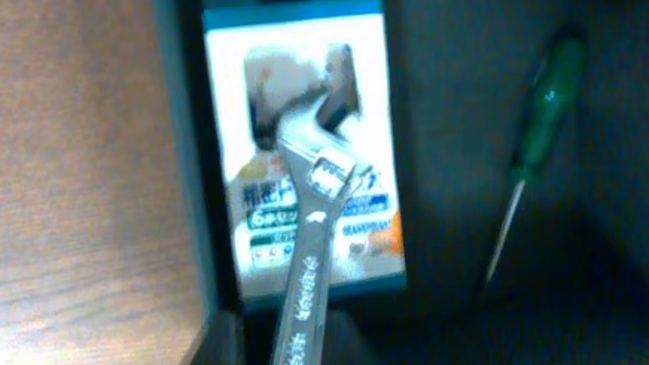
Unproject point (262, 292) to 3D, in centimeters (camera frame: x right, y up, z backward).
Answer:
(-2.7, -4.8, -21.2)

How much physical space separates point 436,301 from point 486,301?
2.6 cm

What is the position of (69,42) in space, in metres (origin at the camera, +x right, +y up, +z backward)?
(-0.115, 0.063, -0.209)

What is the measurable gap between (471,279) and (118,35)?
21.1 cm

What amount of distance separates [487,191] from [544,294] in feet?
0.198

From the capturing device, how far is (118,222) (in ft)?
0.730

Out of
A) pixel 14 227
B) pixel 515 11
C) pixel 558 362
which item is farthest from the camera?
pixel 515 11

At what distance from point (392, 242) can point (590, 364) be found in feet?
0.288

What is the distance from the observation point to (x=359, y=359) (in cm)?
7.4

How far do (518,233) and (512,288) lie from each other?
29 millimetres

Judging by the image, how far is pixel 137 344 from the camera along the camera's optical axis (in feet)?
0.758

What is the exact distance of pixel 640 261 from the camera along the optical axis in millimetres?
229

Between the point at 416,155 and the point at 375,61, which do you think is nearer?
the point at 375,61

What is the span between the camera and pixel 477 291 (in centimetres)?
25.7

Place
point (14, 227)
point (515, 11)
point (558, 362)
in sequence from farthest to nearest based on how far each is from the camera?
point (515, 11) → point (14, 227) → point (558, 362)

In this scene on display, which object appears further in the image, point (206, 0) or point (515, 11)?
point (515, 11)

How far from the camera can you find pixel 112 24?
21.2 cm

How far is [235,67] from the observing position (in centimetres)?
19.8

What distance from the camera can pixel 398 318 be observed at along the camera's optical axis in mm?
251

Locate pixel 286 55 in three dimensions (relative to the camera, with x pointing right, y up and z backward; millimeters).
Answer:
(-16, 53, -201)

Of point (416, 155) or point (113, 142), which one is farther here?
point (416, 155)

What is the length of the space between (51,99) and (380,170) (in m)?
0.152

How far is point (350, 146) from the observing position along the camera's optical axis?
0.692 feet
